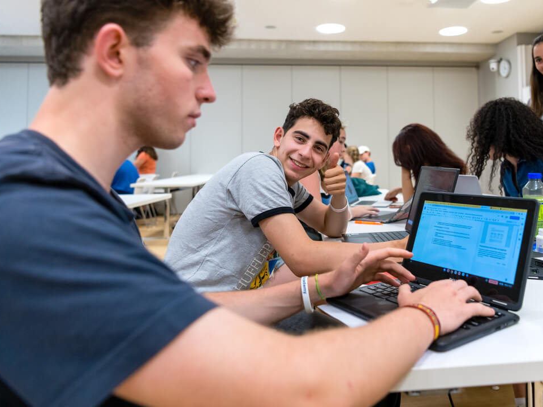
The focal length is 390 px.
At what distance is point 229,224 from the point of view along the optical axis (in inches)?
48.9

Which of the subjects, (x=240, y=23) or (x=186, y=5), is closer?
(x=186, y=5)

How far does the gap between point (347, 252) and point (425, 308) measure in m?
0.51

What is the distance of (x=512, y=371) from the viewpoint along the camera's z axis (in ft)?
2.00

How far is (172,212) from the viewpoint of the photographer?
6.56 meters

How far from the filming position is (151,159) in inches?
257

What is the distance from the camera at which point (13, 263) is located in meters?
0.37

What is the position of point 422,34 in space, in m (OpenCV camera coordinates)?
(2.25, -2.52, 5.80)

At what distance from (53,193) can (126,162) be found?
467cm

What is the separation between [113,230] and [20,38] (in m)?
6.92

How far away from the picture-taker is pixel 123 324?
15.0 inches

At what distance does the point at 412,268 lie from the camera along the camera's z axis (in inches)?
39.6

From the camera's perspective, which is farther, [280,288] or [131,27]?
[280,288]

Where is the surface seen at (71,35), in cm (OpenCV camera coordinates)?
(-28, -24, 57)

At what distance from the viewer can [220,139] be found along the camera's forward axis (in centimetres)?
700

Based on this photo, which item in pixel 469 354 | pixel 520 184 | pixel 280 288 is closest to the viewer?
pixel 469 354

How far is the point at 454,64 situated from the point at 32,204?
790 centimetres

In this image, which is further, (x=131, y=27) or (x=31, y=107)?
(x=31, y=107)

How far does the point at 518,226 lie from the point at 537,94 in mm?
2605

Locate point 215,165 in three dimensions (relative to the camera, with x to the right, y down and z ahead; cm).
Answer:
(-100, -67, 705)

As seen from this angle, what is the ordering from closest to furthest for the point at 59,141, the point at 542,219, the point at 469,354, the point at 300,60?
the point at 59,141, the point at 469,354, the point at 542,219, the point at 300,60

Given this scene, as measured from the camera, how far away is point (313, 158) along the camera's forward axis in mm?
1586

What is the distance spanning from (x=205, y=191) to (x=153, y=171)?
567 cm
